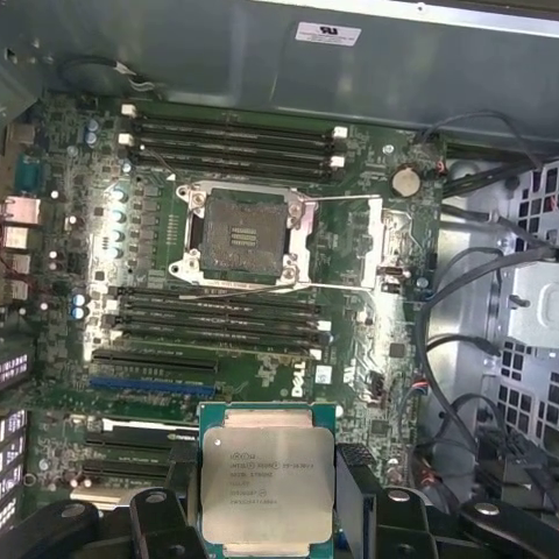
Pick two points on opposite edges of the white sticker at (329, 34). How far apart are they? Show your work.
Physical span ≈ 3.1 cm
Edges: (296, 31), (358, 37)
Apparent span = √((358 − 296)² + (37 − 31)²) = 62 px
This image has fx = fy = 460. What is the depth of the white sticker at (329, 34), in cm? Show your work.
Depth = focal length × physical span / apparent span = 460 × 3.1 / 62 = 23.0 cm
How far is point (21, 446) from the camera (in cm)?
32.9
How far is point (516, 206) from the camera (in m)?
0.35
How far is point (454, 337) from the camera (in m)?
0.35
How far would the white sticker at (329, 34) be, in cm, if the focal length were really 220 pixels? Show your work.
Depth = focal length × physical span / apparent span = 220 × 3.1 / 62 = 11.0 cm
